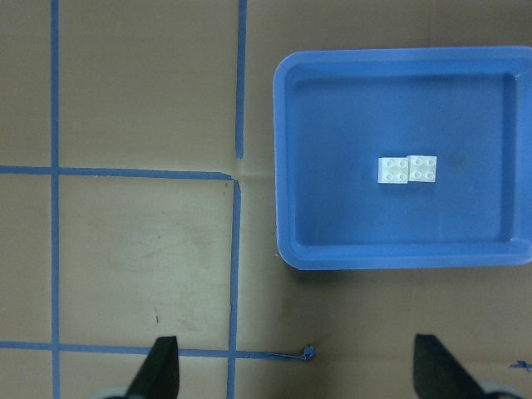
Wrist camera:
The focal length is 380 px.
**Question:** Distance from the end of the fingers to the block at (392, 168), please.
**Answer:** 0.361 metres.

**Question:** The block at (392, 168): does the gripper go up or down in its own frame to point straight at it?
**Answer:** Up.

